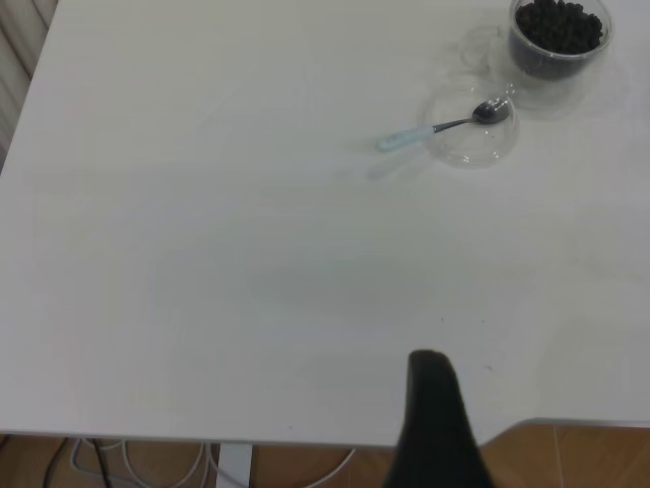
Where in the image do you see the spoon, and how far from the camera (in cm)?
438,127, 56 centimeters
